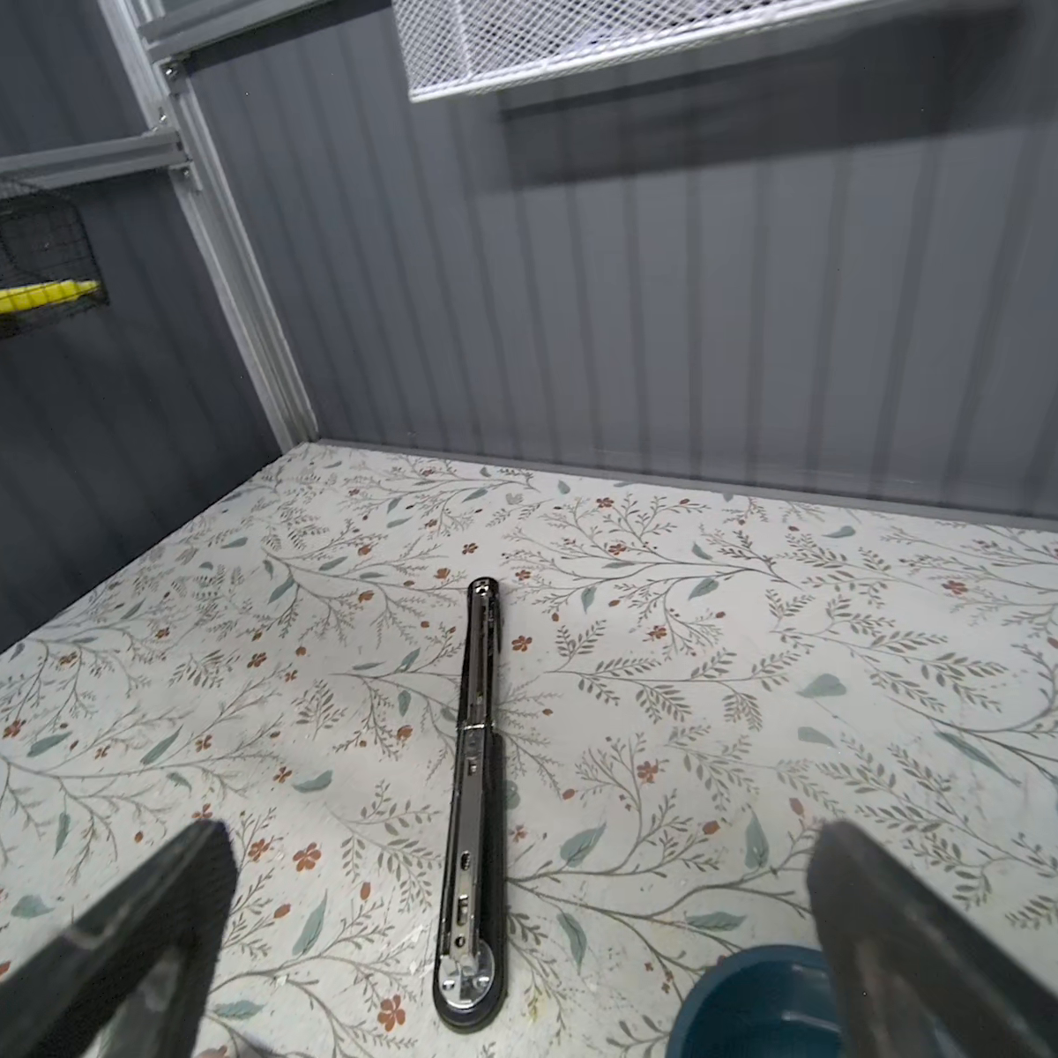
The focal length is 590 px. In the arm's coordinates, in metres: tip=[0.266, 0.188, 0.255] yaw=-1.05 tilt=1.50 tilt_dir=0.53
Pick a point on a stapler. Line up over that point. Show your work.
Stapler: pixel (475, 778)
Going straight down, the gripper lands: below the image
Gap right in the image ≈ -0.061 m
Gap up in the image ≈ 0.178 m
Image right, in the arm's axes = (cos(yaw), sin(yaw)) = (cos(-1.05), sin(-1.05)) = (0.498, -0.867)
Image up, in the arm's axes = (-sin(yaw), cos(yaw)) = (0.867, 0.498)
Move = gap right × image right + gap up × image up = -0.061 × (0.498, -0.867) + 0.178 × (0.867, 0.498) = (0.124, 0.142) m
New position = tip + move = (0.266, 0.188) + (0.124, 0.142) = (0.390, 0.330) m
Length of the move = √(0.124² + 0.142²) = 0.189 m
Lined up before moving (within 0.02 m)? 0.189 ≥ 0.02, so no
